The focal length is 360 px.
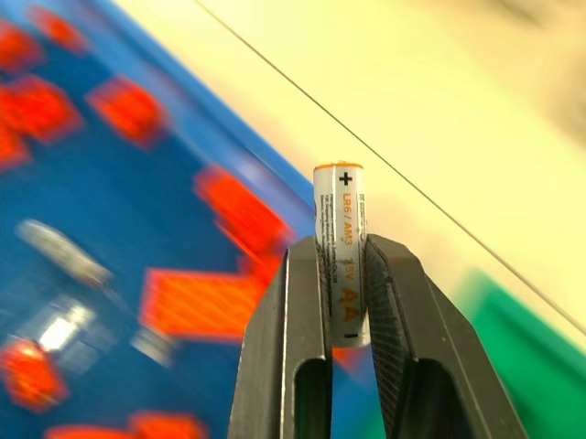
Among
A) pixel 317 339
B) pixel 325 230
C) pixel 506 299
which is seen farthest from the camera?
pixel 506 299

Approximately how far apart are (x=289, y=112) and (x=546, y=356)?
0.220 metres

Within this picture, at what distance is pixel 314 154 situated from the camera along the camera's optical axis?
0.875 feet

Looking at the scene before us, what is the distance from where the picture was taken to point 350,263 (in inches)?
3.57

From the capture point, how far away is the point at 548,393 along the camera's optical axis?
7.11 inches

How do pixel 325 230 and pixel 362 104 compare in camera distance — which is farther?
pixel 362 104

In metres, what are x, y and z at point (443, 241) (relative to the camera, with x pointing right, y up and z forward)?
(0.112, -0.017, 0.259)

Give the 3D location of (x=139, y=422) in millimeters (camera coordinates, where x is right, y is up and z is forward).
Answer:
(-75, -102, 179)

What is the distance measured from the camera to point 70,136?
0.235 m

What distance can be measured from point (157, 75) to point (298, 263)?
0.222 metres

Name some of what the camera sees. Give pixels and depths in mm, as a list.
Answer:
- slim silver-grey AA battery (339,251): 91 mm

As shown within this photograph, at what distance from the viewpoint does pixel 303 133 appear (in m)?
0.273

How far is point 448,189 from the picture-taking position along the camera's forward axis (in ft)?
0.904

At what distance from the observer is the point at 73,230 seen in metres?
0.215

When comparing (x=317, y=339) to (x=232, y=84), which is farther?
(x=232, y=84)

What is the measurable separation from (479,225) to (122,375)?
0.839 ft

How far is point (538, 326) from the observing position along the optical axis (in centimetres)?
16.8

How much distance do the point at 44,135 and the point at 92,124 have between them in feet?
0.099
